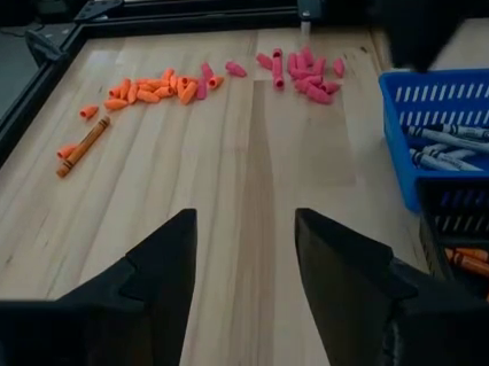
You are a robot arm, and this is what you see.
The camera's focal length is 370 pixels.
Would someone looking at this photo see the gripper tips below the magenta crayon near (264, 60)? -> yes
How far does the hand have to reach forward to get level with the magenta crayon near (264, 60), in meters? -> approx. 0.35 meters
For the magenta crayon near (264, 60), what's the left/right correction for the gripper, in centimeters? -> 4 centimeters right
